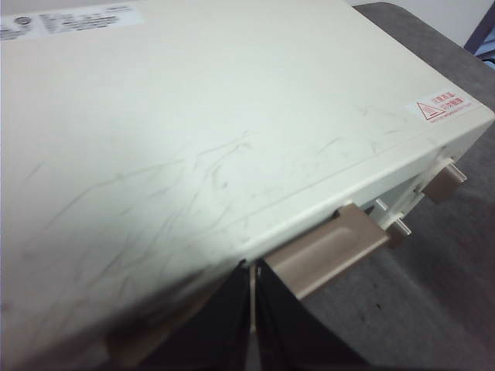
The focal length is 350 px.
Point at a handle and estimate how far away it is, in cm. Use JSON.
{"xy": [328, 255], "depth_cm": 16.9}
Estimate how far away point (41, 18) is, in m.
0.227
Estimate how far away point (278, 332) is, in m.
0.076
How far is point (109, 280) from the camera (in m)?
0.128
